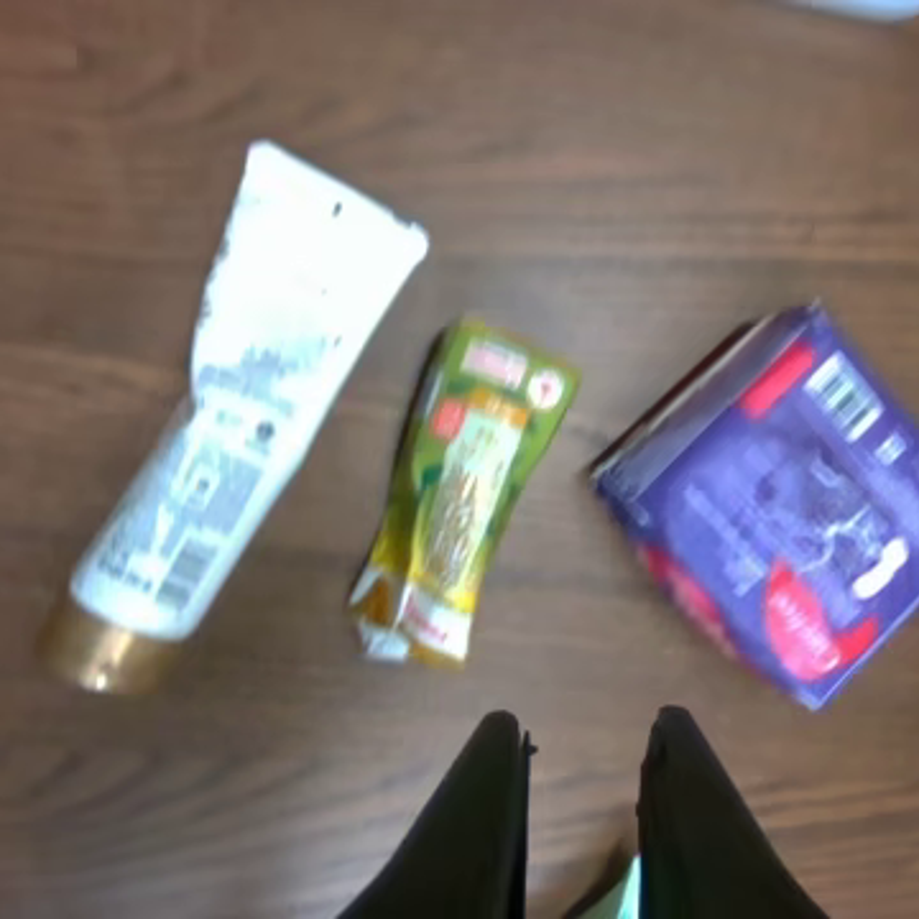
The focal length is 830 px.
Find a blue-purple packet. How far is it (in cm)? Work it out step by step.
Pixel: (797, 511)
Endpoints: (682, 381), (899, 621)
Apparent size = sqrt((899 - 682)^2 + (621 - 381)^2) = 324 px
Real size ≈ 13.8 cm
Distance = focal length * real size / apparent size = 830 * 13.8 / 324 = 35.4 cm
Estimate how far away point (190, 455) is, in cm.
29.9
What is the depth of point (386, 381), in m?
0.359
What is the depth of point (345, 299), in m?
0.330
